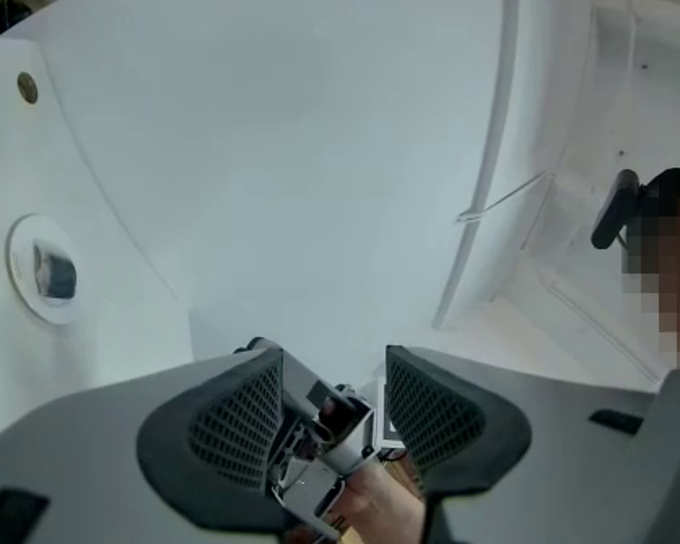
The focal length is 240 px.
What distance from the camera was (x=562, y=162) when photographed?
1.341 m

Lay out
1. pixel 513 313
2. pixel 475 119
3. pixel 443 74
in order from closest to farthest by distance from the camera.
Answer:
1. pixel 443 74
2. pixel 475 119
3. pixel 513 313

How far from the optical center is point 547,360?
2.041 metres

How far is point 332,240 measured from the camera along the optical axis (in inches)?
32.97

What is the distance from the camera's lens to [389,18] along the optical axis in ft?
1.379

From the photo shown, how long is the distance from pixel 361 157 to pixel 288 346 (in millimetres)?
884

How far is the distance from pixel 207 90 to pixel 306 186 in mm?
351

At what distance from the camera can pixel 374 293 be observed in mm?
1216

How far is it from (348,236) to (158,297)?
0.618 metres

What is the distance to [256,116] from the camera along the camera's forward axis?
464 millimetres

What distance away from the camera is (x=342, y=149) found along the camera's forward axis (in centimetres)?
62.5

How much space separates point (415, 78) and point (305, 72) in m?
0.360

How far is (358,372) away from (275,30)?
199.1 cm

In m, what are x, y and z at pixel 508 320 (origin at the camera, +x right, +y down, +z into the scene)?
(1.715, 0.551, 2.287)

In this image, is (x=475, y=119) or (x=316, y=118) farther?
(x=475, y=119)

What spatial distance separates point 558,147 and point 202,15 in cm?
211.6

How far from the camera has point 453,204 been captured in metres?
1.080

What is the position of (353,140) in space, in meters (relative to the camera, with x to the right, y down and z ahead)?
(0.040, -0.366, 0.623)

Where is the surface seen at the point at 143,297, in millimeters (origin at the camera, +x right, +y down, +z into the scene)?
(-442, 75, 479)

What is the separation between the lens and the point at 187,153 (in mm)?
444

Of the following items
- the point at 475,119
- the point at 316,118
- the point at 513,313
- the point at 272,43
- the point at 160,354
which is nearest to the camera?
the point at 272,43

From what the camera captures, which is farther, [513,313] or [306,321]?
[513,313]

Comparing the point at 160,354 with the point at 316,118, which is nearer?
the point at 160,354
